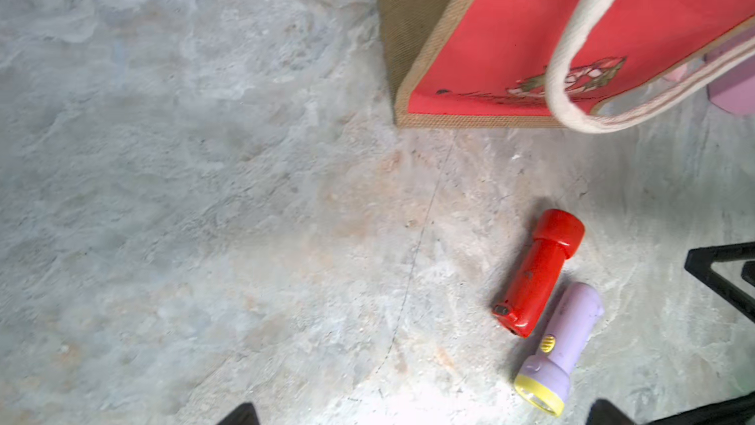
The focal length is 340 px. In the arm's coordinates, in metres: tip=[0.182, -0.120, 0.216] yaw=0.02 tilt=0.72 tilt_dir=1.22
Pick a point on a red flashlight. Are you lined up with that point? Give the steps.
Red flashlight: at (539, 273)
Spot straight below the gripper: (347, 330)
Error right in the image ~ 0.172 m
Error up in the image ~ 0.047 m
Image right, in the arm's axes = (cos(yaw), sin(yaw)) = (cos(0.02), sin(0.02)) = (1.000, 0.020)
Image up, in the arm's axes = (-sin(yaw), cos(yaw)) = (-0.020, 1.000)
Move = error right * image right + error up * image up = 0.172 * (1.000, 0.020) + 0.047 * (-0.020, 1.000) = (0.171, 0.050) m
Target = tip + move = (0.182, -0.120) + (0.171, 0.050) = (0.353, -0.070) m
Length of the move = sqrt(0.171**2 + 0.050**2) = 0.178 m
Lined up (within 0.02 m)? 0.178 >= 0.02, so no
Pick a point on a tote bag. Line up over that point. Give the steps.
Tote bag: at (521, 17)
Spot straight below the gripper: (347, 330)
Error right in the image ~ 0.088 m
Error up in the image ~ 0.194 m
Image right, in the arm's axes = (cos(yaw), sin(yaw)) = (cos(0.02), sin(0.02)) = (1.000, 0.020)
Image up, in the arm's axes = (-sin(yaw), cos(yaw)) = (-0.020, 1.000)
Move = error right * image right + error up * image up = 0.088 * (1.000, 0.020) + 0.194 * (-0.020, 1.000) = (0.084, 0.196) m
Target = tip + move = (0.182, -0.120) + (0.084, 0.196) = (0.266, 0.076) m
Length of the move = sqrt(0.084**2 + 0.196**2) = 0.213 m
Lined up already (within 0.02 m)? 0.213 >= 0.02, so no
